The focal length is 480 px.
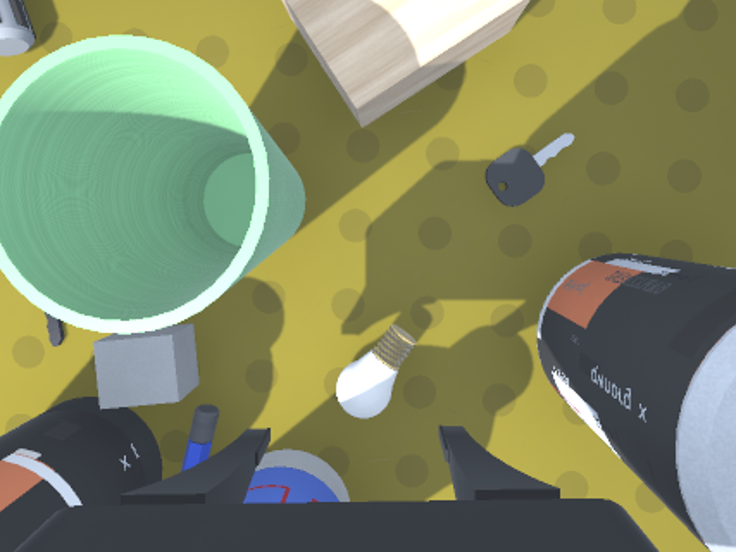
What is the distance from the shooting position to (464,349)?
21.8cm

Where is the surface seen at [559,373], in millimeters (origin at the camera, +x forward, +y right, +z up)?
(187, 74, -37)

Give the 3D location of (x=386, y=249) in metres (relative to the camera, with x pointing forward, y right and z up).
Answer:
(0.214, 0.009, 0.013)

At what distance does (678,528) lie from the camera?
22.4 cm

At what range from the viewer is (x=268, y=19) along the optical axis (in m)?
0.203

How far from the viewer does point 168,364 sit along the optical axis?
20.3 cm

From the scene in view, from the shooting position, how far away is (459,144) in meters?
0.206

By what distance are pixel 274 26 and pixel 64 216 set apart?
12.6 cm

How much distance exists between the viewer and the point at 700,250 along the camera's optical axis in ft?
0.682

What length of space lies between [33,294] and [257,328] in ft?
0.372

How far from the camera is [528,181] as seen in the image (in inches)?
8.03

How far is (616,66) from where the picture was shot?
199 mm
